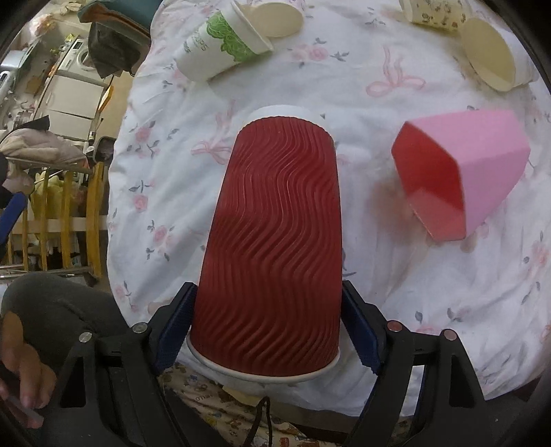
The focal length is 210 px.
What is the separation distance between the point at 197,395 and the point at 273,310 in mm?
333

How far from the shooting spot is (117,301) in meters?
0.203

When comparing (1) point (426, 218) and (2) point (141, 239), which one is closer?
(1) point (426, 218)

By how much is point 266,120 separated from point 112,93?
249.0cm

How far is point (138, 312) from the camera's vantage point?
192 mm

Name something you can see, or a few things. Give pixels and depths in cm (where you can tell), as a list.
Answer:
- red ribbed paper cup (272, 241): 7.9 cm
- pink cup (465, 172)

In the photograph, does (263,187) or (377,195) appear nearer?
(263,187)

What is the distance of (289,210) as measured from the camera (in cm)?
8.3

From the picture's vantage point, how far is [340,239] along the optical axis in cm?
9.5

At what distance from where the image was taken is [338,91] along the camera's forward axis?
0.132 meters

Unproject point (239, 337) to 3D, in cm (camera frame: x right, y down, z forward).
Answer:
(-1.0, 4.0, 7.1)

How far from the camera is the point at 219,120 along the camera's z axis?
174 mm

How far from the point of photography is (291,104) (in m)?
0.148

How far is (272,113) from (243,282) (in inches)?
3.38

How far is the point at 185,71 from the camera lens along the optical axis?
150 mm

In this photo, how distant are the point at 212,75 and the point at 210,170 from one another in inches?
4.02

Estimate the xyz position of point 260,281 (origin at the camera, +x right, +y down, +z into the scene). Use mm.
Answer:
(-2, 19, 76)
